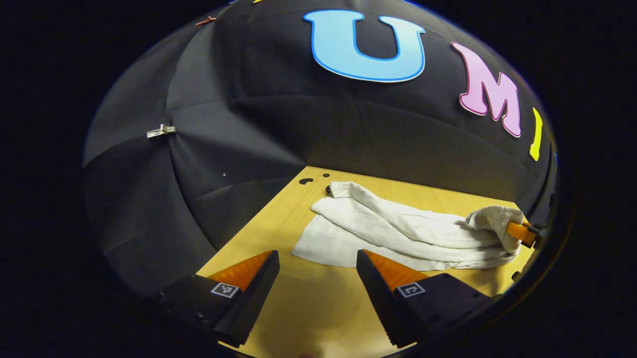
Between the spot at pixel 338,233 and the spot at pixel 319,180, the one that lies farther from the camera is the spot at pixel 319,180.
Compared with the spot at pixel 291,229, the spot at pixel 233,225 is farther from the lens by 10.5 in.
The depth of the spot at pixel 329,252 is 9.7 in.
